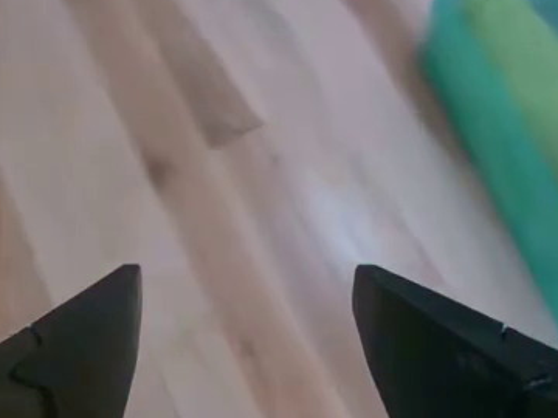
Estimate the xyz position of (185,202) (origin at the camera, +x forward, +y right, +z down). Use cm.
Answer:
(31.9, -6.1, -0.4)

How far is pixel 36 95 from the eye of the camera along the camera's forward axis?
32.6 cm

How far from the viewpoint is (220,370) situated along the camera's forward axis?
0.981 ft

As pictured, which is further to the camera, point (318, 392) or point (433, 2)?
point (433, 2)

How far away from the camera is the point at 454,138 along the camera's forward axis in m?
0.345

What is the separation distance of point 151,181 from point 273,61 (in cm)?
11.8

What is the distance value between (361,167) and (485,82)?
84 millimetres

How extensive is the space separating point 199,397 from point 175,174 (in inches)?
5.44

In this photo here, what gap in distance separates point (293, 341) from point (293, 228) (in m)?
0.069

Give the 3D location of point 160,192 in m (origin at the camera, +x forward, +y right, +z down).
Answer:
(0.319, -0.077, -0.010)

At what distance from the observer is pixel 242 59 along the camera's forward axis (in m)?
0.344

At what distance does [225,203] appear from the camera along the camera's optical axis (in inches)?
12.64

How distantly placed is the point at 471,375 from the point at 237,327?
0.799 ft

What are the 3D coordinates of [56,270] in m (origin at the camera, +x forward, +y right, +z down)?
(0.302, -0.141, 0.039)

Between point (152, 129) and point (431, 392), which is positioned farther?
point (152, 129)

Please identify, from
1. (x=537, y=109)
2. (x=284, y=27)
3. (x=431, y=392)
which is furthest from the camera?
(x=284, y=27)

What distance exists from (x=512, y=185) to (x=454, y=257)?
54 millimetres

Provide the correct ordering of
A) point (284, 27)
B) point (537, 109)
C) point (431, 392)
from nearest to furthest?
1. point (431, 392)
2. point (537, 109)
3. point (284, 27)

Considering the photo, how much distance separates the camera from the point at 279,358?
0.996ft

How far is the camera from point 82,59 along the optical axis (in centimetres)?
33.4

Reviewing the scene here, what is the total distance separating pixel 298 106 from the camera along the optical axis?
34.0cm

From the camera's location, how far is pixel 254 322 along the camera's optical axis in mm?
307
